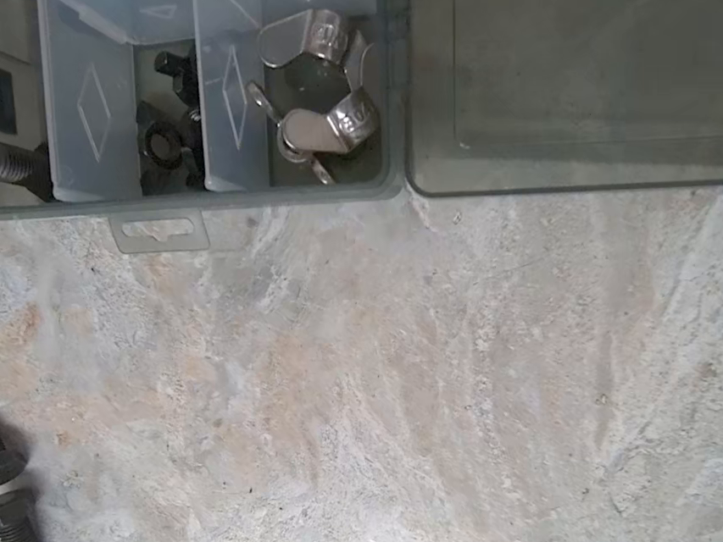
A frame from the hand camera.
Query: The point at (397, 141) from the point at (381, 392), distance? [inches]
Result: 4.2
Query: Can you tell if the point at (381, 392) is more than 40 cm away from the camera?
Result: no
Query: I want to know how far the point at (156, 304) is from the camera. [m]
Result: 0.291
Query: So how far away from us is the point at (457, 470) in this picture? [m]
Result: 0.251
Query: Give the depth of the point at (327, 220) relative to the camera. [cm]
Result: 26.9
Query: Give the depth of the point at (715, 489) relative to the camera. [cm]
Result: 22.5
